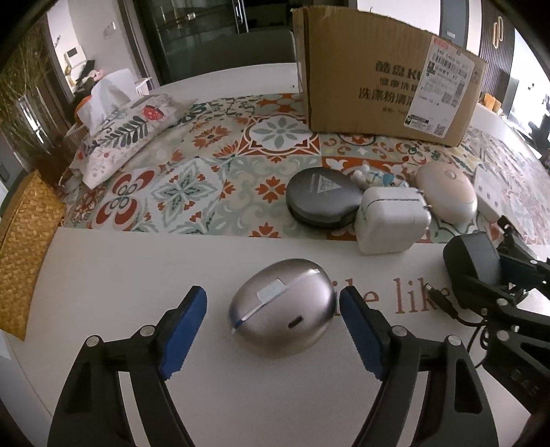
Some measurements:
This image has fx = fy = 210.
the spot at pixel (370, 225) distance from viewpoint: 11.6cm.
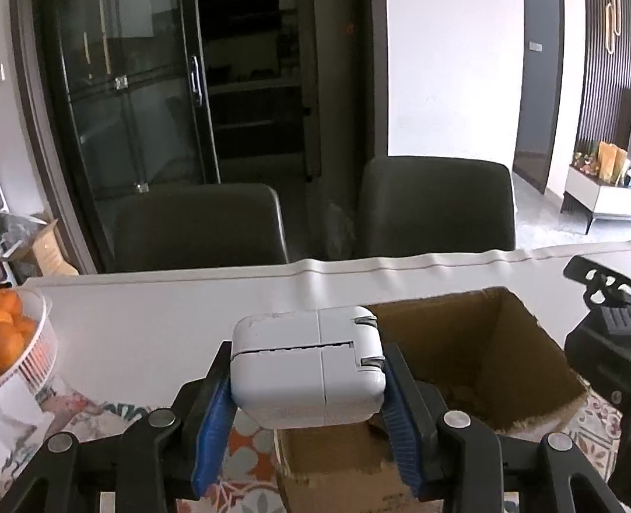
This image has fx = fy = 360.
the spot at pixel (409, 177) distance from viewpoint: 78.2cm.
